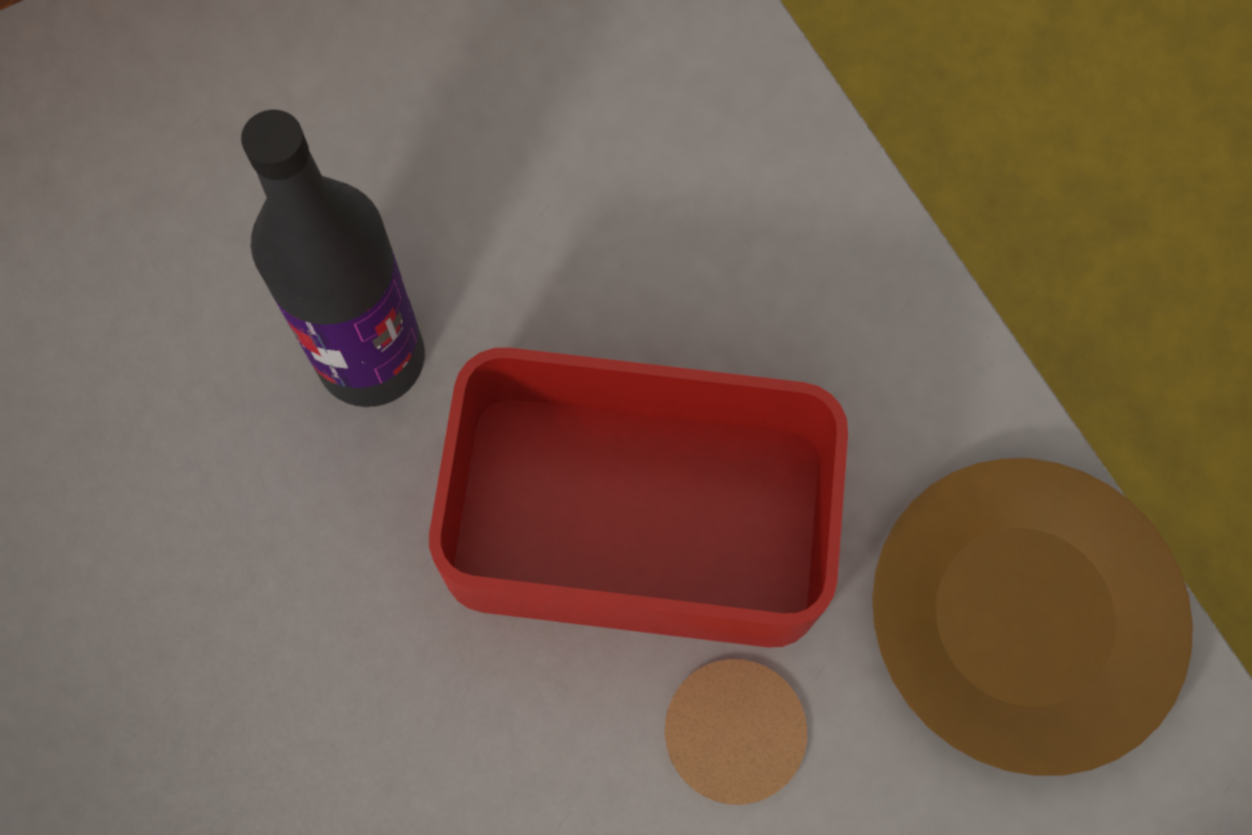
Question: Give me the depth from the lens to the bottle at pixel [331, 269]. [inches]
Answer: 30.1

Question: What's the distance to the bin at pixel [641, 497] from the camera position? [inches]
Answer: 36.8

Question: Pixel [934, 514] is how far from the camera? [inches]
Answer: 36.3

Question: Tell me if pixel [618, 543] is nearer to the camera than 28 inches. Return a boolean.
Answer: False

